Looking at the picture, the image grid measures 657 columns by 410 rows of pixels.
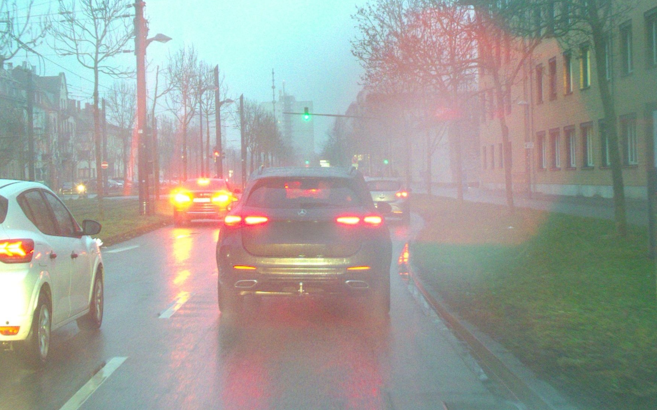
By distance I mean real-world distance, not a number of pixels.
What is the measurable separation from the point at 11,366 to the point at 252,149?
4.47m

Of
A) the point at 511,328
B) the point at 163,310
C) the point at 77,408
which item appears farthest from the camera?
the point at 163,310

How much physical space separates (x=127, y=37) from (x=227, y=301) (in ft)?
86.9

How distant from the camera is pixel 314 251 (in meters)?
12.9

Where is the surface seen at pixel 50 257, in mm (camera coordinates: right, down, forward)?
(-2168, 405, 10101)

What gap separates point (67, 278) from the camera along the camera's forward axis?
1069cm

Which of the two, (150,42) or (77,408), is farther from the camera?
(150,42)

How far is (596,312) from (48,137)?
6.21 metres

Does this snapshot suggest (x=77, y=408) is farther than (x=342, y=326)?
No

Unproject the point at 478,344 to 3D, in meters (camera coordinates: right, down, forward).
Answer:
(1.40, 1.30, 12.09)

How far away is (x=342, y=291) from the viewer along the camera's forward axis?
42.2 feet

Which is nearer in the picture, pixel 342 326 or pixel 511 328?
pixel 511 328

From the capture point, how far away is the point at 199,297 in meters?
12.9

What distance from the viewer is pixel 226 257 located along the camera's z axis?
510 inches

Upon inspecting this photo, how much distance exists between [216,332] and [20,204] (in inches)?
154

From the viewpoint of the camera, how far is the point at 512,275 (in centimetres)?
1744

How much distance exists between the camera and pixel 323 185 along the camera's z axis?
13.0 m

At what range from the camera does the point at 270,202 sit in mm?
12918

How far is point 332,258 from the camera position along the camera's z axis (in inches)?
508

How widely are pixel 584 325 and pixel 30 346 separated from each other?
5.30m

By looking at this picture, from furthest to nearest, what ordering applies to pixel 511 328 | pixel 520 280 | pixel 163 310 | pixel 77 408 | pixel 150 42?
pixel 150 42 → pixel 520 280 → pixel 163 310 → pixel 511 328 → pixel 77 408

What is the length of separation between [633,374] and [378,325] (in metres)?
4.30

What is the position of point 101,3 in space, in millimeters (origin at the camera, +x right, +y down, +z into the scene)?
(-6656, -5890, 37885)
